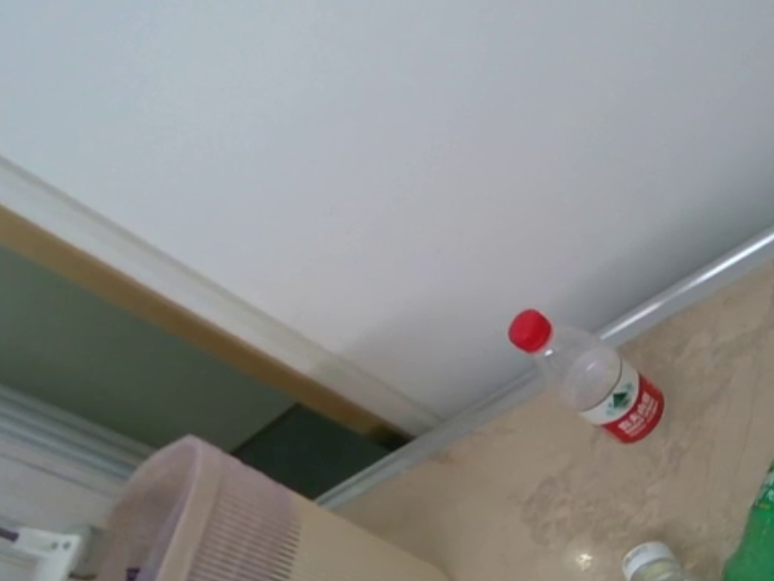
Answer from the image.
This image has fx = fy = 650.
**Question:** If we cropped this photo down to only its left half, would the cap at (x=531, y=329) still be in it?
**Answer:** no

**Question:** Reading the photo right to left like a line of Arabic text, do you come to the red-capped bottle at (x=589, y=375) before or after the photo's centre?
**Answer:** before

